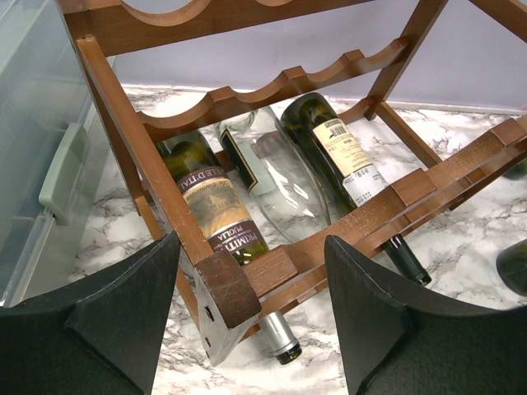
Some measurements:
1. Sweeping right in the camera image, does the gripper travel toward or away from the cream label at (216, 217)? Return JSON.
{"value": "away from"}
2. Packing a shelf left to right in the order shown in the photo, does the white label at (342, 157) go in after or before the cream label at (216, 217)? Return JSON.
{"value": "after"}
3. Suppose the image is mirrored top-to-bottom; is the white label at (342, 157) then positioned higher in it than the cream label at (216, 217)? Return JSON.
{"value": "no"}
